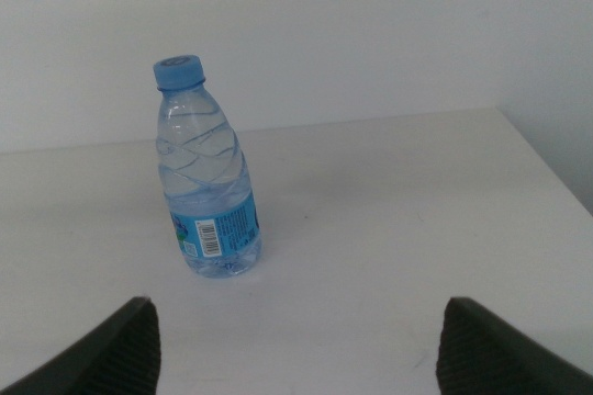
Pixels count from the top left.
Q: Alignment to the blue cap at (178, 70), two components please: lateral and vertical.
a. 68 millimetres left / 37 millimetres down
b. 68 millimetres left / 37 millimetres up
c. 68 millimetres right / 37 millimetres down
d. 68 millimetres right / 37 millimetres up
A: b
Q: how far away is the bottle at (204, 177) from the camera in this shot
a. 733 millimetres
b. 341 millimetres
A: b
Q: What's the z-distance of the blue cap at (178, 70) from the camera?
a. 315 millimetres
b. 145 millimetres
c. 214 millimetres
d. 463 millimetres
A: a
